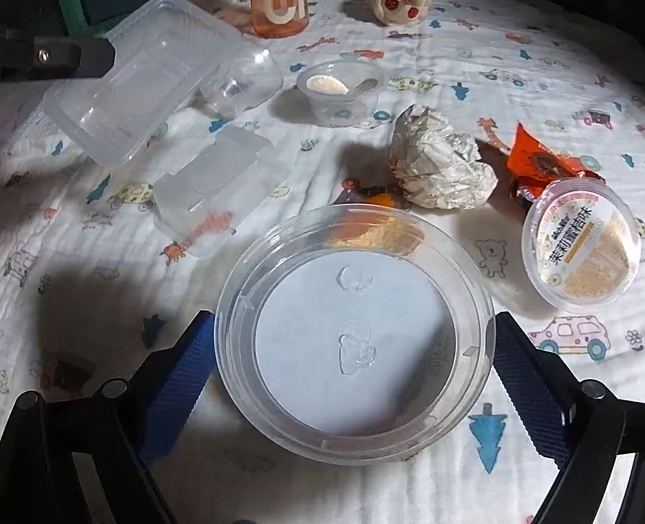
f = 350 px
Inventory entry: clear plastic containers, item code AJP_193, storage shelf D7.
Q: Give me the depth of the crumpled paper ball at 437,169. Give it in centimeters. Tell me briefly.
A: Approximately 16.4 cm.
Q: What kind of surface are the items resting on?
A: They are on a white cloth printed with small colourful pictures such as cars, trees and animals.
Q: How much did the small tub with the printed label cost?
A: I can't tell that from the photo.
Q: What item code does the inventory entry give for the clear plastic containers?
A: AJP_193
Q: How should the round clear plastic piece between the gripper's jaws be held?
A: Lightly by its rim, without squeezing hard.
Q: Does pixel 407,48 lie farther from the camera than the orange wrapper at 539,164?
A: Yes.
